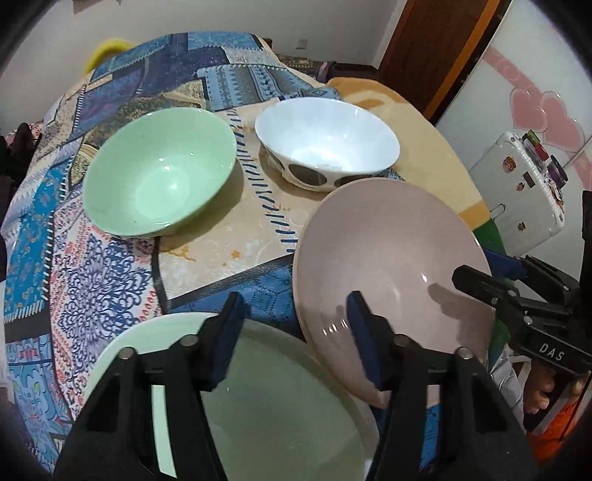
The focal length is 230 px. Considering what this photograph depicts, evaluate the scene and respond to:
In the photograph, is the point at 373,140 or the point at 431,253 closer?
the point at 431,253

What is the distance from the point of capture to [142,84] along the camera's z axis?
321 millimetres

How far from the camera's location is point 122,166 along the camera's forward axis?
0.165 m

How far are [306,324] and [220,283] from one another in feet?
0.233

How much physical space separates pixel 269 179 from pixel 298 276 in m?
0.126

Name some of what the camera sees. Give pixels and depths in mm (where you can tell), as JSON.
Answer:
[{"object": "green bowl", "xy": [159, 174], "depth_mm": 193}, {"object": "blue patchwork cloth", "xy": [111, 281], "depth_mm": 139}, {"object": "pink plate", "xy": [389, 266], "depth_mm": 170}, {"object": "pale green plate", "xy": [281, 407], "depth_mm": 108}, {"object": "white suitcase", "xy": [518, 185]}]

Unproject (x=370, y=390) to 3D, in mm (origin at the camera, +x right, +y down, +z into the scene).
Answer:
(36, 74, 89)

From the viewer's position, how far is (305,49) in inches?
49.42

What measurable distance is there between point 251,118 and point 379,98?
177 mm

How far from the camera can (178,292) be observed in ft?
0.449

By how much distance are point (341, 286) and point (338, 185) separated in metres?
0.087

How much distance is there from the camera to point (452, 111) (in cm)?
82.0

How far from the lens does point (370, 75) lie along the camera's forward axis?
5.442ft

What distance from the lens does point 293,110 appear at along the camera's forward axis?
228 mm

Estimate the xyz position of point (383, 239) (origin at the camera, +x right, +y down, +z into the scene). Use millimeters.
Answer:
(67, 1, 166)

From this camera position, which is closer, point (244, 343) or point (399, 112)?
point (244, 343)

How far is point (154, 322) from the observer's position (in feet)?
0.362

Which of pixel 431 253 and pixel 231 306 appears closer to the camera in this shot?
pixel 231 306
